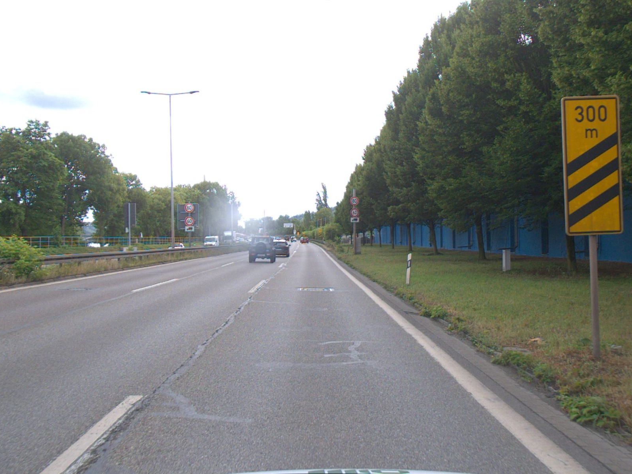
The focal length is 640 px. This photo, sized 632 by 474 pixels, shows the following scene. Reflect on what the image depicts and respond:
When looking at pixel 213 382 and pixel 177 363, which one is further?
pixel 177 363

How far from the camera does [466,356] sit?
8641 mm

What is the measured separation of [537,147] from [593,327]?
611 inches

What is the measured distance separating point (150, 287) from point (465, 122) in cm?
1324

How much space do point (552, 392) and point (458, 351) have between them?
7.22 ft

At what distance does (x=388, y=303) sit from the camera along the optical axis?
626 inches

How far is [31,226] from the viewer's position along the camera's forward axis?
72.6 m

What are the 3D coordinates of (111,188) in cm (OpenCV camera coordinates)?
(-2470, -565, 7758)

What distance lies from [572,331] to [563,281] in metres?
11.5

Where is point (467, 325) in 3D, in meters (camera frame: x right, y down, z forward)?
(2.58, 1.44, 10.87)

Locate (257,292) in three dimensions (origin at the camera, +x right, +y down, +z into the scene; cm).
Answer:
(-167, 153, 1840)

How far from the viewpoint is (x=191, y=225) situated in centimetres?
5331

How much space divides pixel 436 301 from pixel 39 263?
1303 centimetres

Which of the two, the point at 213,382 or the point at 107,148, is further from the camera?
the point at 107,148

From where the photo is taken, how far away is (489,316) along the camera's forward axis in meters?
12.1

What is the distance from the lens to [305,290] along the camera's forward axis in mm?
19356

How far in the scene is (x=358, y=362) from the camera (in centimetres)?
807

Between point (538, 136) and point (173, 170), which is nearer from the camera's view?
point (538, 136)

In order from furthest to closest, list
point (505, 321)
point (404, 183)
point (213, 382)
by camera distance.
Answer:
point (404, 183)
point (505, 321)
point (213, 382)

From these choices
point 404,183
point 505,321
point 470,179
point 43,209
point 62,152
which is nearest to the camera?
point 505,321

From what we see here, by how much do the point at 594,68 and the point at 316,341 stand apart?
262 inches

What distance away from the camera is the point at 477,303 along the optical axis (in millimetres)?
14180

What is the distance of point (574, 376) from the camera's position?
679 cm
